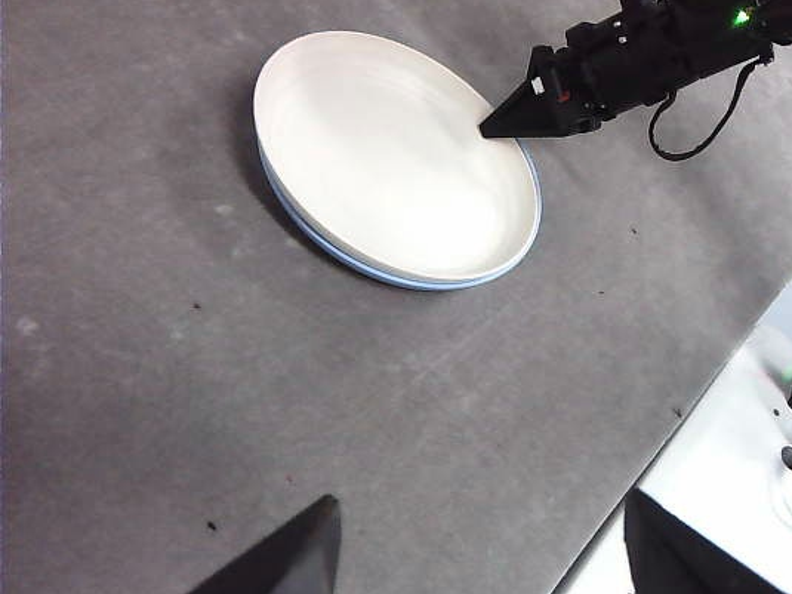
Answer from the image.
Operator: Is the white plate at column 376, row 153 left or right of the robot hand?
Robot: left
Operator: Forward distance along the gripper's pointing direction, fingertips to the white plate at column 376, row 153, in mm? A rough figure will do.
Robot: 391 millimetres
